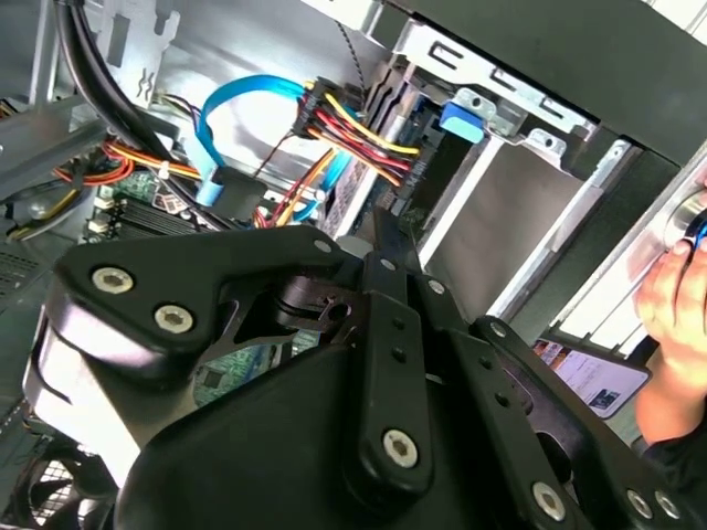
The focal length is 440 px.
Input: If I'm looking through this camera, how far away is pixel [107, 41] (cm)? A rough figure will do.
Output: 23
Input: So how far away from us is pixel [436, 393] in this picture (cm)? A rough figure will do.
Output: 9
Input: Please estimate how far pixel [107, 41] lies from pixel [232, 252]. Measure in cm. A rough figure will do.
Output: 21
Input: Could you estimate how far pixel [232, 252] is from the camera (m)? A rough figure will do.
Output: 0.09
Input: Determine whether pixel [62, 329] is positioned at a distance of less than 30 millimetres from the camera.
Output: nope
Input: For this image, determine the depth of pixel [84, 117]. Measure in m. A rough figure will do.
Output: 0.26
